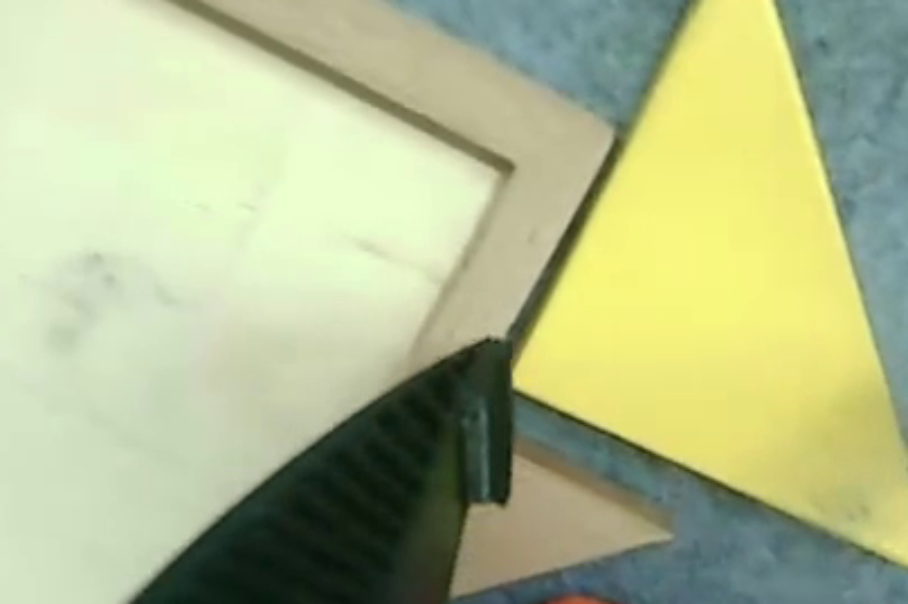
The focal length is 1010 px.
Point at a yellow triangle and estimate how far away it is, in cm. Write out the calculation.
Pixel: (706, 335)
Edges: (531, 336), (844, 245)
Span in the image = sqrt((844 - 531)**2 + (336 - 245)**2) = 326 px
True span ~ 4.3 cm
Depth = focal length * true span / span in the image = 1010 * 4.3 / 326 = 13.3 cm
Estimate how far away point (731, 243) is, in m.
0.133
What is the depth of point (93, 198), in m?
0.134
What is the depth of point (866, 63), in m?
0.136
